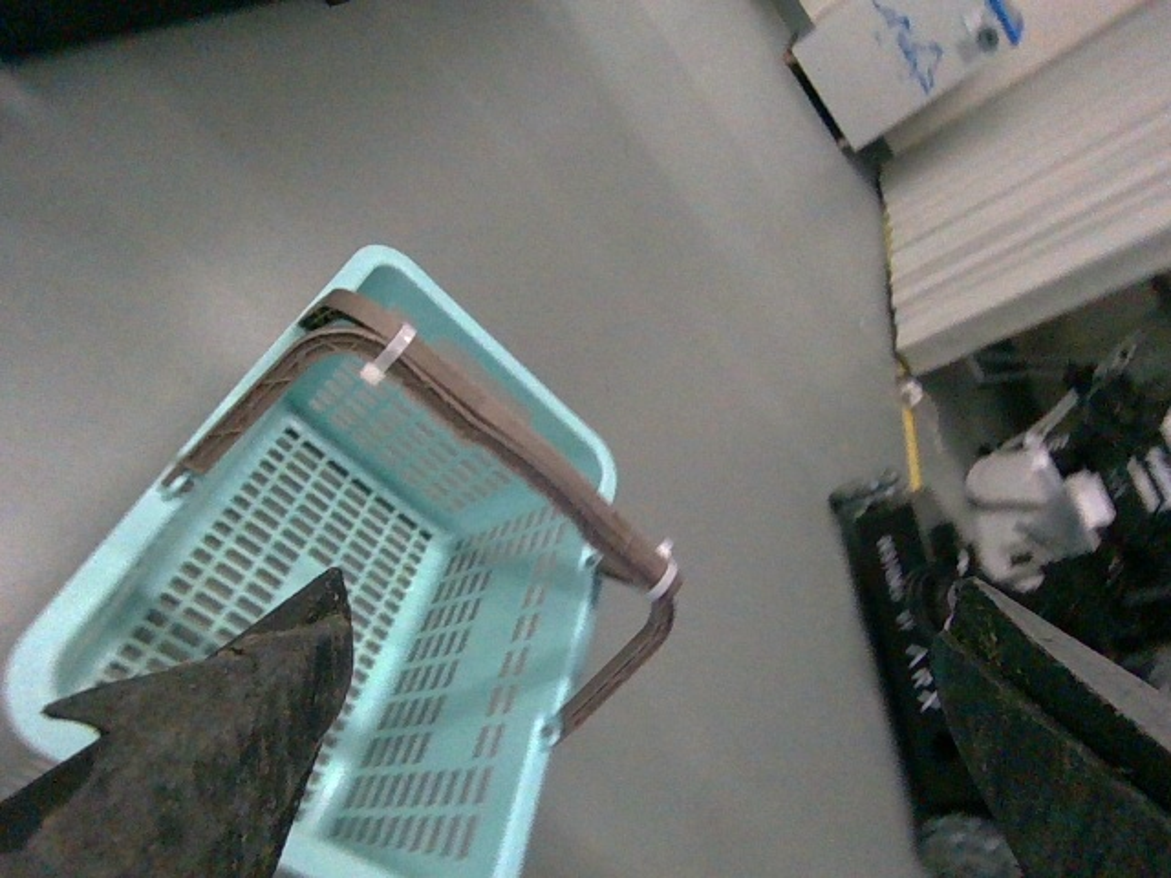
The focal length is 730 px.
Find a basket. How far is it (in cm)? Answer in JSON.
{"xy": [458, 494], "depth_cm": 70.3}
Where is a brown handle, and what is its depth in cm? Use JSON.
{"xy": [482, 419], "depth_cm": 37.8}
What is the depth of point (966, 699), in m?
0.09
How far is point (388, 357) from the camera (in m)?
0.35
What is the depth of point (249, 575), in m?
0.58
